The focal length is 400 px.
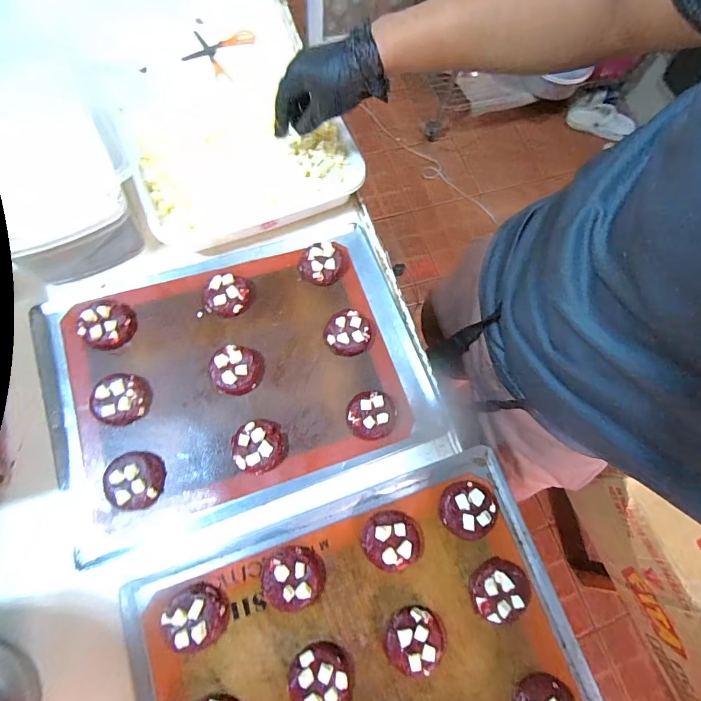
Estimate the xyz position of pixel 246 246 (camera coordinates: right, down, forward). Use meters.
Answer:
(-0.150, -0.150, 0.568)

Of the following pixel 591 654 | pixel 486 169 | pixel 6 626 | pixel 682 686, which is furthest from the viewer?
pixel 486 169

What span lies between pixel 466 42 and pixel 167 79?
0.529 metres

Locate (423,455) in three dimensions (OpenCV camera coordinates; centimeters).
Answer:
(9.1, 13.3, 50.0)

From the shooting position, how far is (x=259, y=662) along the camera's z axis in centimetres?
42.2

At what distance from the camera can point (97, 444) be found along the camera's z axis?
0.483 metres

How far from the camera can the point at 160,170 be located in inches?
21.99

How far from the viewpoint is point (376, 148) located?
1.640 m

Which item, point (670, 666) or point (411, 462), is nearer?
point (411, 462)

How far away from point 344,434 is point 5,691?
408 millimetres

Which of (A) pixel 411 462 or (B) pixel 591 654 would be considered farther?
(B) pixel 591 654

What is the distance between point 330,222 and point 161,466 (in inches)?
15.75

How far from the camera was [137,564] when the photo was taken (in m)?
0.442

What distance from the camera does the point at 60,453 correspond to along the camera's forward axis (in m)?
0.481

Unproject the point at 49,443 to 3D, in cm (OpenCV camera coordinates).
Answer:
(-36.9, 11.4, 48.5)

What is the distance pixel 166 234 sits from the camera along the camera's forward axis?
0.529m

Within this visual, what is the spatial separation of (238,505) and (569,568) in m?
1.191

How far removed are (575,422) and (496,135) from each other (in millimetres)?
1760

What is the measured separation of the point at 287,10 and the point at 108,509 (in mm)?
838

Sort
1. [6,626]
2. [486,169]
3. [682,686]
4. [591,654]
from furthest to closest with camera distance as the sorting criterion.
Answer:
[486,169] → [591,654] → [682,686] → [6,626]

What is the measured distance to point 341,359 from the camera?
0.542 m

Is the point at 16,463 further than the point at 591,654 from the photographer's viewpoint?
No

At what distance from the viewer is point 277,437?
48.7 centimetres
